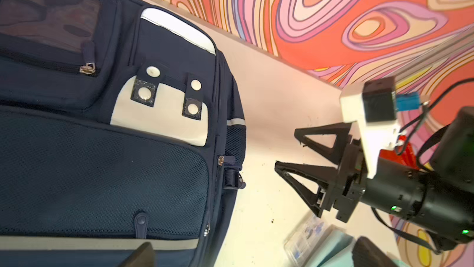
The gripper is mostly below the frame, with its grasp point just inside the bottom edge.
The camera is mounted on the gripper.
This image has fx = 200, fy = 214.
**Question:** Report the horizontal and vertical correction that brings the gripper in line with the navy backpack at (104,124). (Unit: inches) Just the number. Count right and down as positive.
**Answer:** -5.7, -0.4

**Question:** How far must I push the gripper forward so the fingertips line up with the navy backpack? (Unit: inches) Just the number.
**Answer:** 5.0

